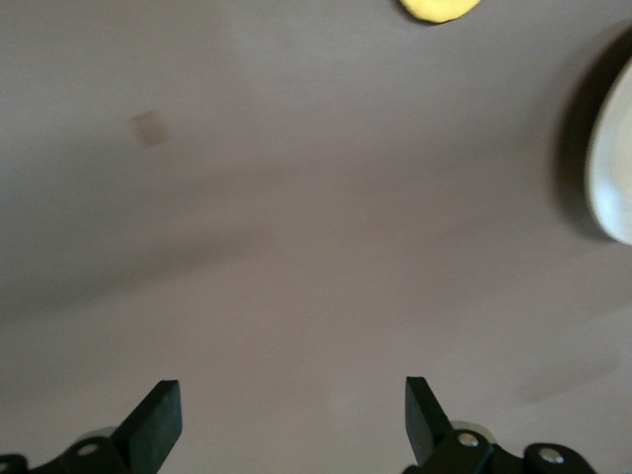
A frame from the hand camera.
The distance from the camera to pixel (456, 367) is 57.5 centimeters.
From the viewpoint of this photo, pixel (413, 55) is 38.8 centimeters away.
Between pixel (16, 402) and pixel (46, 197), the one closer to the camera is pixel (46, 197).
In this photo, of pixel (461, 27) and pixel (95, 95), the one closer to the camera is pixel (95, 95).
